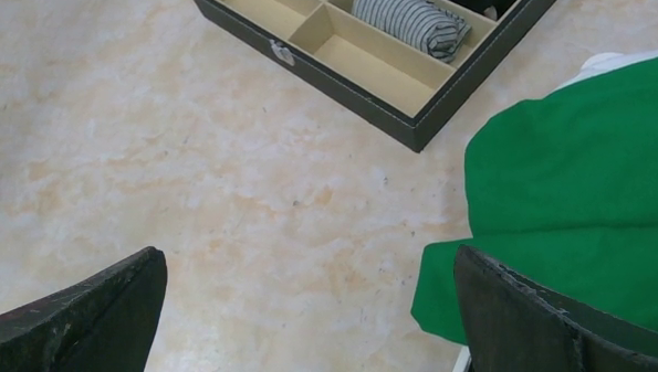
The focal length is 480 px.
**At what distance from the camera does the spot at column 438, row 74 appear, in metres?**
Approximately 0.427 metres.

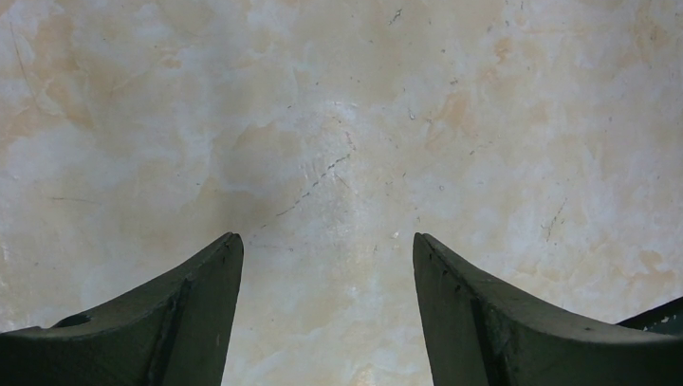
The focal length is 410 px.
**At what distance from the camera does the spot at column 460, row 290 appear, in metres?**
Approximately 0.099 metres.

